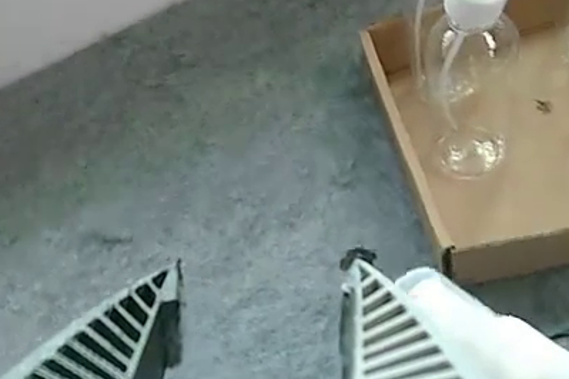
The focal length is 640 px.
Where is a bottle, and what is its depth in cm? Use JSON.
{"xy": [472, 44], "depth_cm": 27.9}
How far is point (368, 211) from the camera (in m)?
0.35
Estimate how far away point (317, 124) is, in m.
0.40
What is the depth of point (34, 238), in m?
0.42
